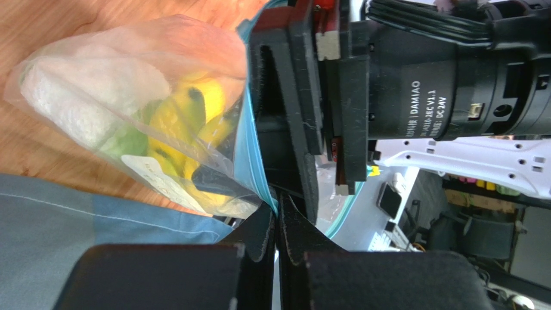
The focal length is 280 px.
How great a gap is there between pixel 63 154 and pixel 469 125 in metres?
0.330

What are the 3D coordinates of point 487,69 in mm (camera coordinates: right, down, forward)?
(77, -33, 102)

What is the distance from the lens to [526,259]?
342.5 cm

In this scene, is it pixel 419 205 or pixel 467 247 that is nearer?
pixel 467 247

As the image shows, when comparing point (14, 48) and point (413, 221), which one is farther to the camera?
point (413, 221)

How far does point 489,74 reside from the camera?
4.01 inches

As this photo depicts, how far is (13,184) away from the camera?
0.649 ft

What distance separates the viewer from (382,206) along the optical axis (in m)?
0.762

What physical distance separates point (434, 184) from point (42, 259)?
4113mm

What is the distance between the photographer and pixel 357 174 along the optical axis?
0.428 ft

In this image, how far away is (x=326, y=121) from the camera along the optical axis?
0.123 metres

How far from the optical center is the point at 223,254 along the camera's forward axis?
3.3cm

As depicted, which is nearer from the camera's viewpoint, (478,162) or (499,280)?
(478,162)

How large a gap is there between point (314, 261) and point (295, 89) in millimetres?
65

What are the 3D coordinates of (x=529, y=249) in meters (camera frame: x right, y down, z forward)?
(3.135, 1.143, 3.463)

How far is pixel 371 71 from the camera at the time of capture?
0.111 metres

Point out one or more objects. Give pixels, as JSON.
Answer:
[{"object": "bag", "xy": [123, 110]}]

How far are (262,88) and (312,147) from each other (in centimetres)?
2.8
